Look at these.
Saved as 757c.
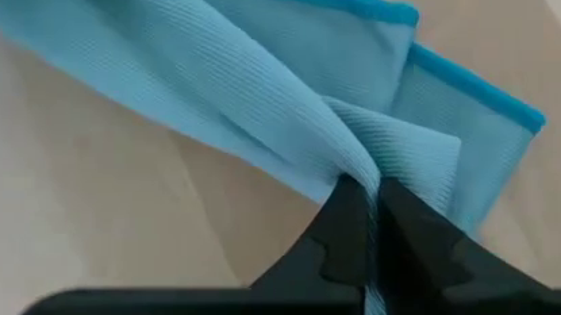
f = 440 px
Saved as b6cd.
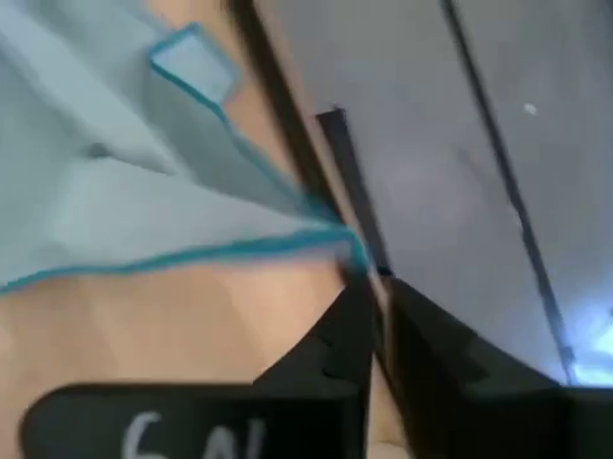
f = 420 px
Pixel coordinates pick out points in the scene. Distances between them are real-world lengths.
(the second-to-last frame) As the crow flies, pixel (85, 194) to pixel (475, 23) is 15 cm.
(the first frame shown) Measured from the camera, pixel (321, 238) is 7 cm away.
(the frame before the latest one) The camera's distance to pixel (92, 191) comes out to 17 cm.
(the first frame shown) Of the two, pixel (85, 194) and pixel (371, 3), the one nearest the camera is pixel (371, 3).
